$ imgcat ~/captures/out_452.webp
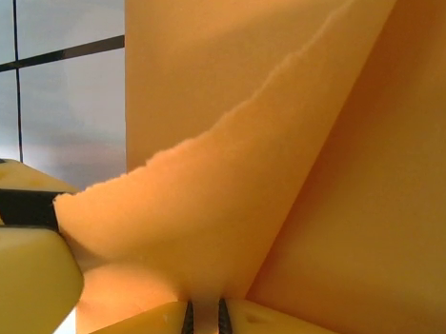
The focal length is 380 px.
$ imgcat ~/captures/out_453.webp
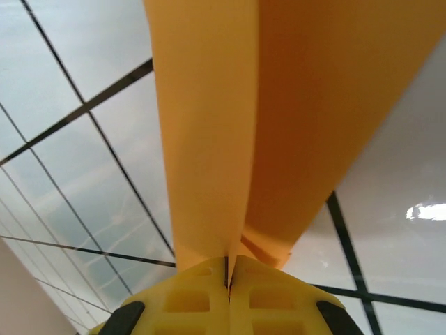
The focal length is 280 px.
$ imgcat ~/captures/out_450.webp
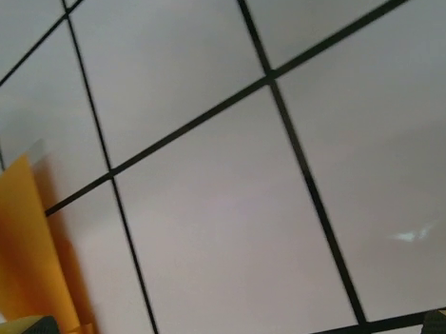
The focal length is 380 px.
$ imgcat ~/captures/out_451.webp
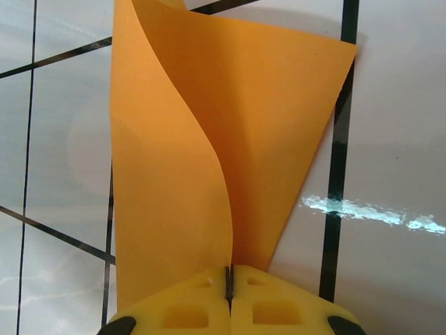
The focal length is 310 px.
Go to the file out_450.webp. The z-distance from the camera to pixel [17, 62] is twenty-five centimetres.
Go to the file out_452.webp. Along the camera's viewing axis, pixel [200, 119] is ten centimetres out.
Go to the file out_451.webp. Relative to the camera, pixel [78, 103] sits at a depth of sixteen centimetres.
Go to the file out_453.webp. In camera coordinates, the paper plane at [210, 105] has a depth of eight centimetres.
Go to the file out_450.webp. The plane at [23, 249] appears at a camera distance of twenty-three centimetres.
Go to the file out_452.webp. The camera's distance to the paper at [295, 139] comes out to seven centimetres.
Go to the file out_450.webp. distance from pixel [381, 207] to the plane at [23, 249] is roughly twenty-one centimetres
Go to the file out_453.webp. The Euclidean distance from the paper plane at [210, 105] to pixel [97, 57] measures six centimetres.
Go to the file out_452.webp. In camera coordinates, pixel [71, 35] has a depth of fourteen centimetres.
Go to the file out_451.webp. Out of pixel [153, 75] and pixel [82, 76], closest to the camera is pixel [153, 75].
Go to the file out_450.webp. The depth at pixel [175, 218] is eighteen centimetres.
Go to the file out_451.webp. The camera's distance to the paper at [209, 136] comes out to ten centimetres.
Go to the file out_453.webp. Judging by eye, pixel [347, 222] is eight centimetres from the camera.
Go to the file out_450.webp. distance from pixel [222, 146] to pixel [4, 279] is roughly eighteen centimetres
